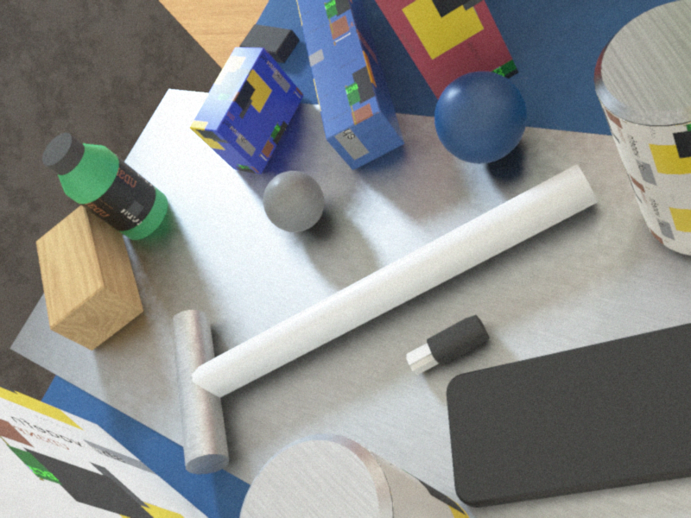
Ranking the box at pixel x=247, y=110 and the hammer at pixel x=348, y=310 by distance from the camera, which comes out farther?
the box
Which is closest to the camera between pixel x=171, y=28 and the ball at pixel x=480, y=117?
the ball at pixel x=480, y=117
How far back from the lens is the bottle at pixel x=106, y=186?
58.4cm
